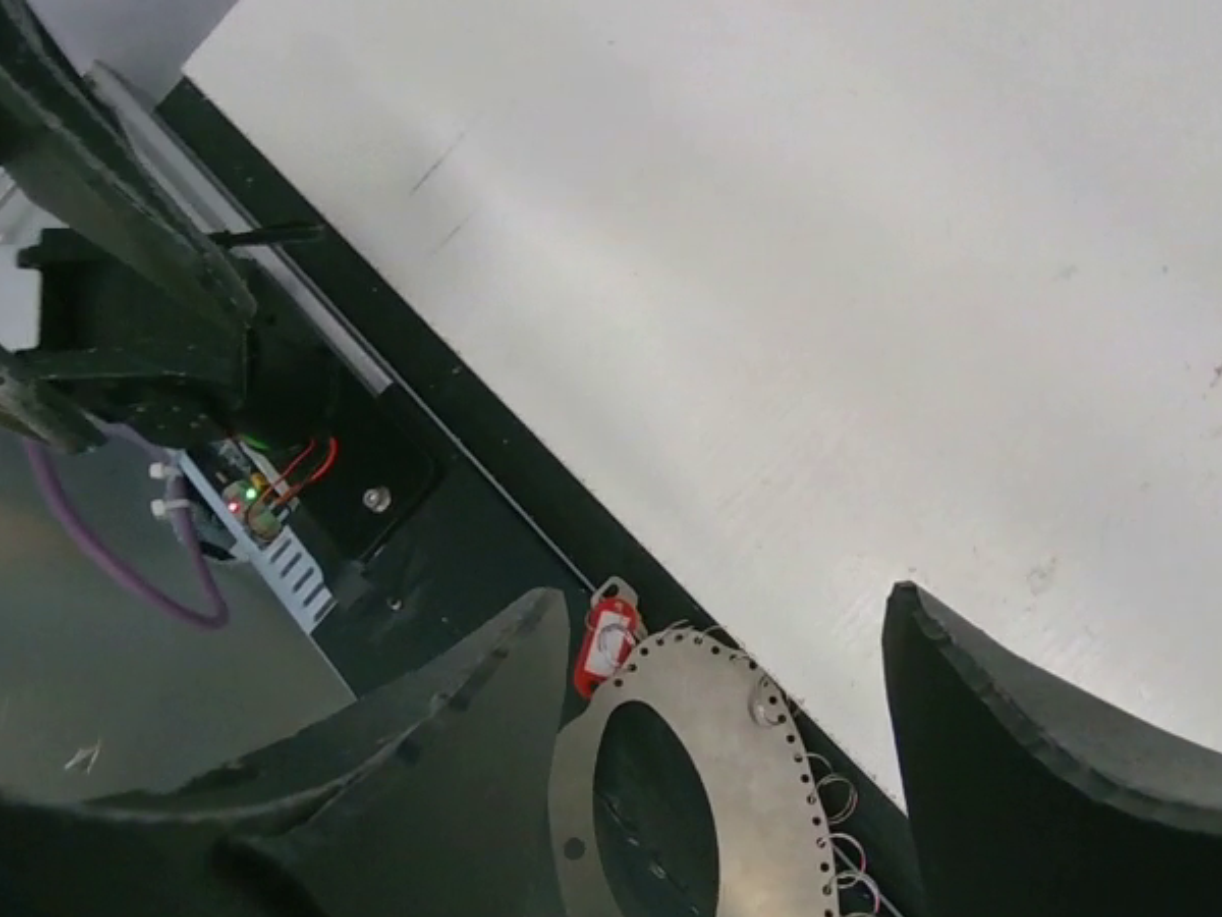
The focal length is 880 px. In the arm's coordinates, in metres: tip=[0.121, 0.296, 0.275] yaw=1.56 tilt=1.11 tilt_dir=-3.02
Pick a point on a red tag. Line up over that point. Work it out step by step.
Red tag: pixel (612, 620)
Going straight down, the gripper lands at: (882, 651)
Error right in the image: about -0.127 m
Error up in the image: about 0.017 m
Image right, in the arm's axes = (cos(yaw), sin(yaw)) = (cos(1.56), sin(1.56)) = (0.011, 1.000)
Image up, in the arm's axes = (-sin(yaw), cos(yaw)) = (-1.000, 0.011)
Move = error right * image right + error up * image up = -0.127 * (0.011, 1.000) + 0.017 * (-1.000, 0.011) = (-0.018, -0.127) m
Target = tip + move = (0.121, 0.296) + (-0.018, -0.127) = (0.103, 0.169) m
Distance to move = sqrt((-0.018)^2 + (-0.127)^2) = 0.128 m
Lined up before moving (within 0.02 m)? 0.128 >= 0.02, so no
